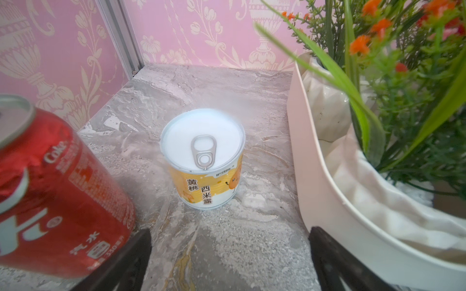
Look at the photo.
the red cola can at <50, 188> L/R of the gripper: left
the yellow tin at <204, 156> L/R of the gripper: left
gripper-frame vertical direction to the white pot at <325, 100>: up
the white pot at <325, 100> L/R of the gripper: right
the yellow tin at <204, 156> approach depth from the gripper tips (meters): 0.052
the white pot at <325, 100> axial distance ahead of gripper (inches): 5.1
